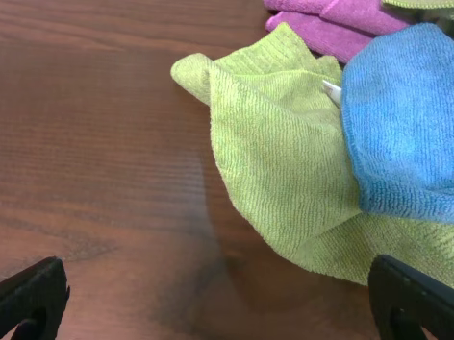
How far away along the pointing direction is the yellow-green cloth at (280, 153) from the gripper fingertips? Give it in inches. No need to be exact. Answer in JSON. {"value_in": 3}
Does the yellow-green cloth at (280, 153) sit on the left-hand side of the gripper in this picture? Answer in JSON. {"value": false}
